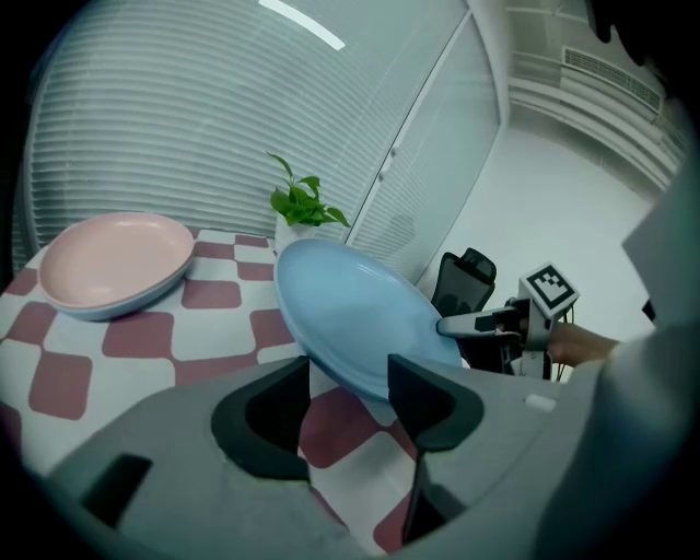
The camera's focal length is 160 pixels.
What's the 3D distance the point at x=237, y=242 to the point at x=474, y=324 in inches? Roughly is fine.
19 inches

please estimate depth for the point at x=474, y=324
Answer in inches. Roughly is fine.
7 inches

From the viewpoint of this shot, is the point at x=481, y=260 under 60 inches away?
yes

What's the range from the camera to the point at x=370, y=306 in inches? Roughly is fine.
8 inches

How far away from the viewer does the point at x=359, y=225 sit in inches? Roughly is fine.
26 inches

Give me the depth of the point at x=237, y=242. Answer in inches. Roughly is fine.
14 inches

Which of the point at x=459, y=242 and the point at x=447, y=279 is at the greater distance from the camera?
the point at x=459, y=242

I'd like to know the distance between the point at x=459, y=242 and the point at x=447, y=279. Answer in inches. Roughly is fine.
19 inches

